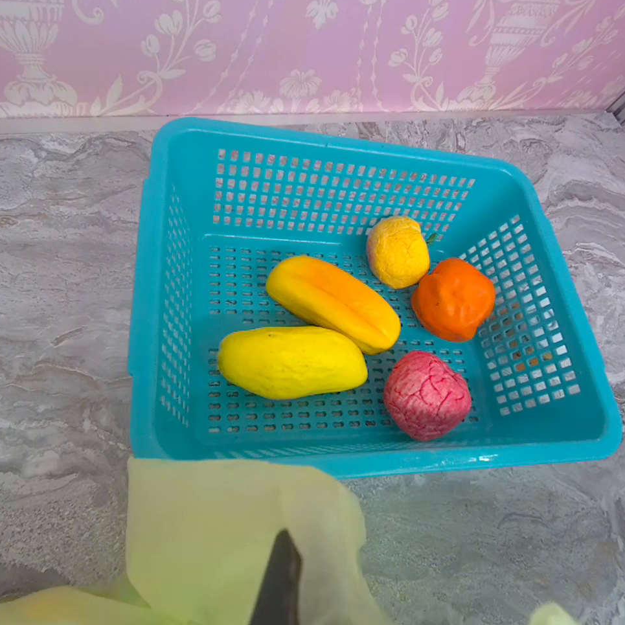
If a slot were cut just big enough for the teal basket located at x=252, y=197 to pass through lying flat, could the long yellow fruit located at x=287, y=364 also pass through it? yes
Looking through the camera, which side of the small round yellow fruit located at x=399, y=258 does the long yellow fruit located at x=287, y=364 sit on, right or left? left
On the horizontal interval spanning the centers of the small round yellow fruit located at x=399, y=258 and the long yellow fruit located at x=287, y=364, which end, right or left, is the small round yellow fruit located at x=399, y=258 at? right
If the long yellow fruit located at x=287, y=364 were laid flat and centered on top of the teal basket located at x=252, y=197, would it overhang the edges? no
